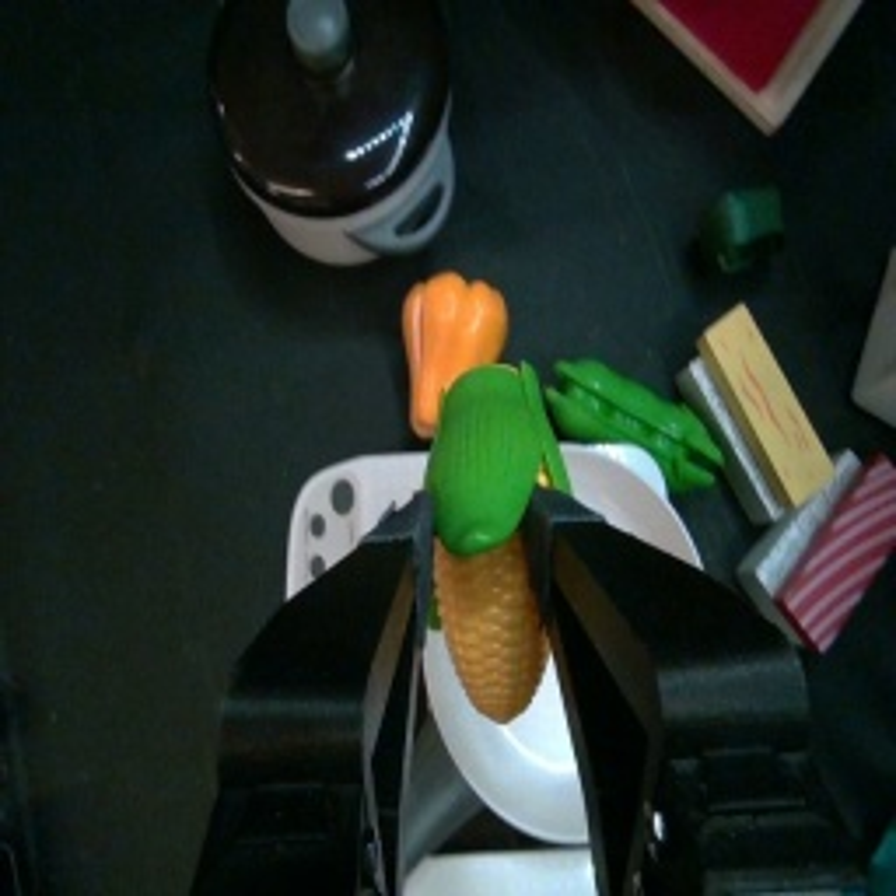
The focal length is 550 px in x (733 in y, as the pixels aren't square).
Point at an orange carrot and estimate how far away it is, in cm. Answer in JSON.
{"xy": [446, 337], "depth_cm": 27.1}
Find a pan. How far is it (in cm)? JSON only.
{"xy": [334, 134], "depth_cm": 24.6}
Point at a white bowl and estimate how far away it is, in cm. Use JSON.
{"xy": [526, 754], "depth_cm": 25.6}
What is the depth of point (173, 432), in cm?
30.9
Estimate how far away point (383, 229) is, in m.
0.265
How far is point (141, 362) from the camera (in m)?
0.316
